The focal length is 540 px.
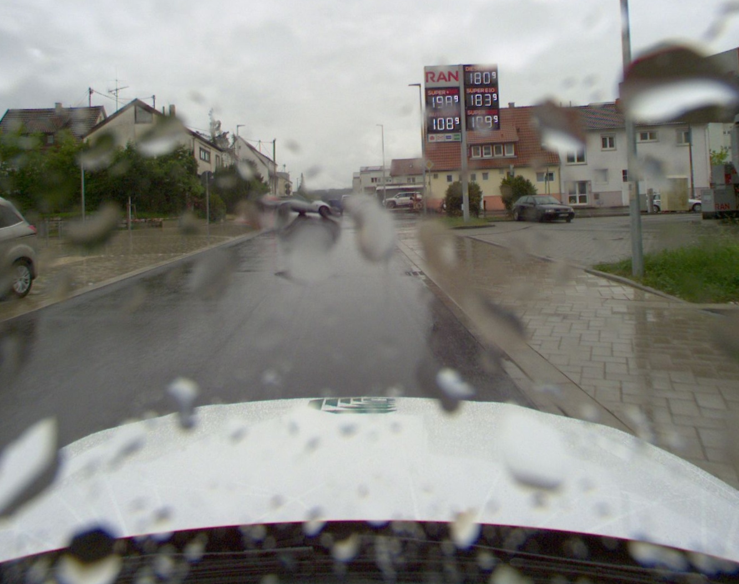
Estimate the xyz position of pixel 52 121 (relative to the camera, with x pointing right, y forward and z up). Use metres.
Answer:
(-30.79, 48.67, 16.21)

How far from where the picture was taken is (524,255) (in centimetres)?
1255

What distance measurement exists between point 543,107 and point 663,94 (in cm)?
3329

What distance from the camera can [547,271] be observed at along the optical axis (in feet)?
33.4

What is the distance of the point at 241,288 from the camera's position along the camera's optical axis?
9.46 meters

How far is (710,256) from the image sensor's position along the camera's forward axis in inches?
323

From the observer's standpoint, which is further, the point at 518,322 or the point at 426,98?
the point at 426,98

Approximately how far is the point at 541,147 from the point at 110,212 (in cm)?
3607

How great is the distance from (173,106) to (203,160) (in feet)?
18.6

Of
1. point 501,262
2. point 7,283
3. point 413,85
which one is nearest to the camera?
point 7,283

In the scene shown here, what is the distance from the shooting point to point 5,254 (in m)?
8.07

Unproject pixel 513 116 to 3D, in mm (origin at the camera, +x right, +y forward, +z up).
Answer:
(13606, 49858, 16548)

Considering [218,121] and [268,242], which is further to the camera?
[218,121]

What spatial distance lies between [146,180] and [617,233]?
3087 cm

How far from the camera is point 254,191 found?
4716 centimetres

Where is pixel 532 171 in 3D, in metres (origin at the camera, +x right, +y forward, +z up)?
(14.34, 47.21, 10.69)

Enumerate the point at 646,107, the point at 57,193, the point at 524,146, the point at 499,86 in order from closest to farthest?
1. the point at 646,107
2. the point at 499,86
3. the point at 57,193
4. the point at 524,146

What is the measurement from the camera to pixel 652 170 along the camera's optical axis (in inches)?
1800

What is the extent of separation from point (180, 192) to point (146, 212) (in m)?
2.66

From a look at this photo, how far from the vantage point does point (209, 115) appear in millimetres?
57202

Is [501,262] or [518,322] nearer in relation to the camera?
[518,322]

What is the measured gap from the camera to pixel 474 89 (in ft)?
79.4

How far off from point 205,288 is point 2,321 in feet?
10.2
